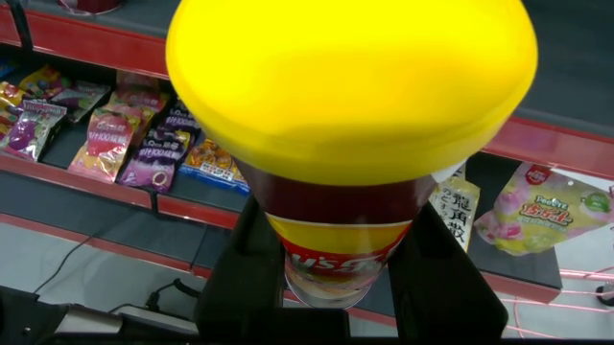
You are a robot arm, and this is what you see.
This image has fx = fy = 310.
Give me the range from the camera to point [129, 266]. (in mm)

1079 mm.

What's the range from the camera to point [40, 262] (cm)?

108 cm.

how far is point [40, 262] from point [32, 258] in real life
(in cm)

3 cm.

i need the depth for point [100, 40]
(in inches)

13 in.

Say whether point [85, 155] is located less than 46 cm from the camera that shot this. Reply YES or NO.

NO.

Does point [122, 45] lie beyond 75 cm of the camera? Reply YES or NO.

NO.

